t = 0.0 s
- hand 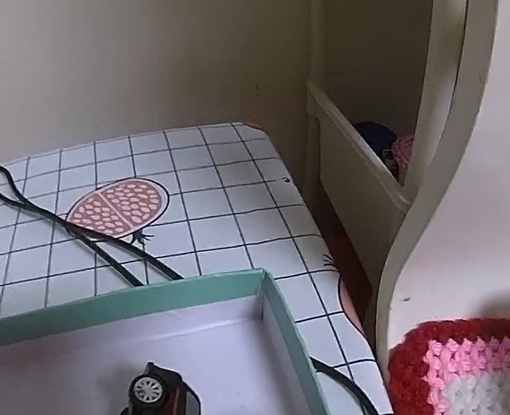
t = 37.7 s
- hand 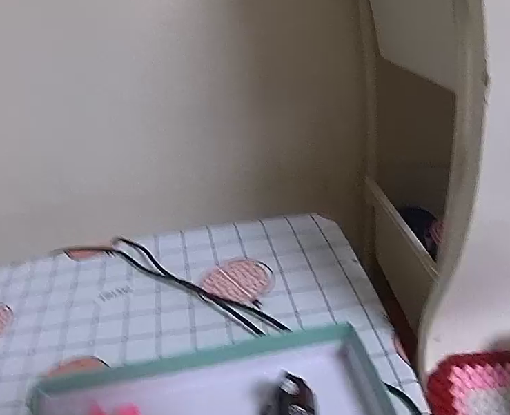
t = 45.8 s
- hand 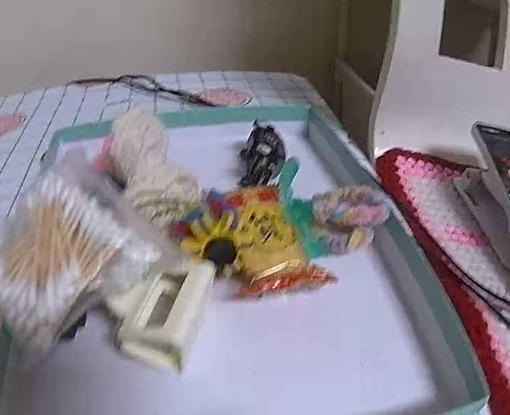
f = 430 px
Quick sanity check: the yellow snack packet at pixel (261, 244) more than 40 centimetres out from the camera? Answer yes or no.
no
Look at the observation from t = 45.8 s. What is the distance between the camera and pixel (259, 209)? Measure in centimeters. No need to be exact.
26
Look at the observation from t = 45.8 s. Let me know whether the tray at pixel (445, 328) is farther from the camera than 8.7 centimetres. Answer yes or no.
yes
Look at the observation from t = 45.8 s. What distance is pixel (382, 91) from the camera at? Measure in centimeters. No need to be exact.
37
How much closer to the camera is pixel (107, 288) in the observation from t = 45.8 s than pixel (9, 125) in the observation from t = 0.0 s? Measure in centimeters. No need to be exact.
20
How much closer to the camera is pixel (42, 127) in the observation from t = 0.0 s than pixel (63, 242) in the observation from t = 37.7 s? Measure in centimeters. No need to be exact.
13
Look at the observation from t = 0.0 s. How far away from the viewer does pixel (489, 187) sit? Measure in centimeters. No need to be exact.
15
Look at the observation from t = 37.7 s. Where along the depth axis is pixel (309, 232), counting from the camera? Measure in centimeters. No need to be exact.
46
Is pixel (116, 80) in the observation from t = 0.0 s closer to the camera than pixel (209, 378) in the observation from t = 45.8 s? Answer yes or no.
no
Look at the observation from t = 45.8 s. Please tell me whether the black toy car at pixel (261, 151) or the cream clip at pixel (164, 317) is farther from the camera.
black toy car
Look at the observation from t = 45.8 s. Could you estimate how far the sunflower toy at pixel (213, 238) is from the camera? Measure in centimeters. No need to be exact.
21
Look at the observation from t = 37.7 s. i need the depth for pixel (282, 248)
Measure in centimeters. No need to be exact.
43
